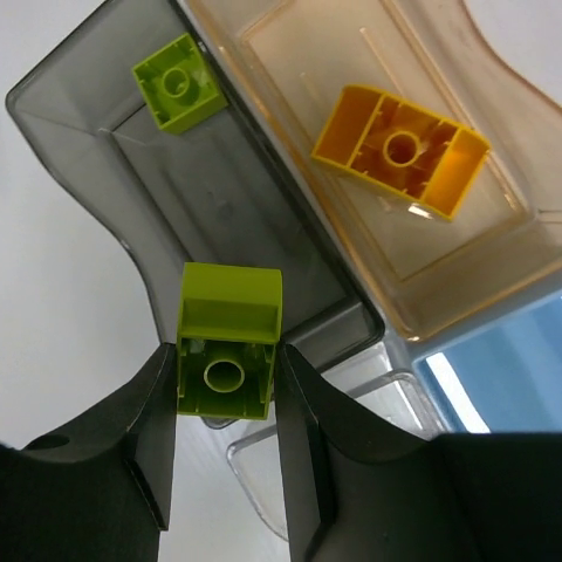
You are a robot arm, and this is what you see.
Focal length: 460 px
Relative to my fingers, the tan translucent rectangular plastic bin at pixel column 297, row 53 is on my right.
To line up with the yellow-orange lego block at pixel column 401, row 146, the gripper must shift right.
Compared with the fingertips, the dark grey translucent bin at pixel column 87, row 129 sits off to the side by 73 mm to the left.
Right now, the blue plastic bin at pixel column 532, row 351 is 150 mm from the gripper tips.
